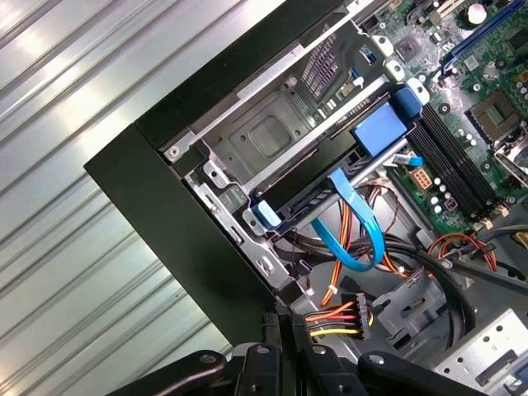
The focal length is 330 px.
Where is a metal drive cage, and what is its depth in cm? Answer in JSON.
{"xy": [264, 136], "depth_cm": 34.2}
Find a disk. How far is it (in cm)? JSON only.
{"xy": [318, 199], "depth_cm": 19.9}
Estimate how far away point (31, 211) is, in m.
0.341
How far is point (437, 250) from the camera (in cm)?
34.1
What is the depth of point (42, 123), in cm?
33.7
